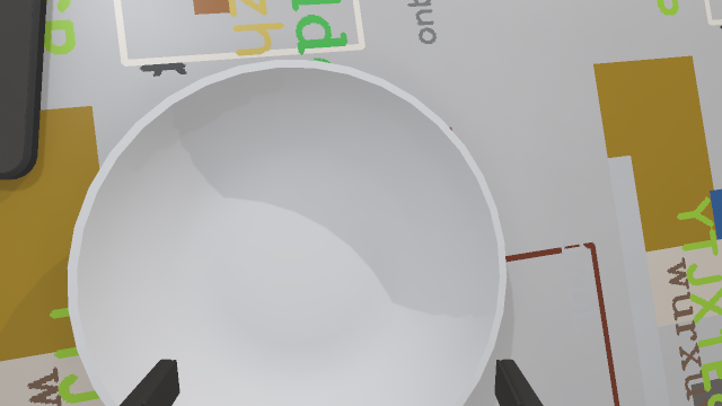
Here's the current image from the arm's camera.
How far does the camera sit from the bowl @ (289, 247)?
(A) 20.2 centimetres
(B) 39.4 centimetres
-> A
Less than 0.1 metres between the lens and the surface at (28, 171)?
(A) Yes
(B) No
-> B
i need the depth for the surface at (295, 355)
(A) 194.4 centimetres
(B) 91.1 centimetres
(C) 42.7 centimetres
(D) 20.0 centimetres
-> D
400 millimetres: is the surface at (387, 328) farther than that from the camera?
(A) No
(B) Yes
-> A
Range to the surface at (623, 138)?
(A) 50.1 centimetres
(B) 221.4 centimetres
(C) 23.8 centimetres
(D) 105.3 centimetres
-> C
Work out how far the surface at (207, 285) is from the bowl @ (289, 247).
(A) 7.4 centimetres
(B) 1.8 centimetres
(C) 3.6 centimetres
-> C
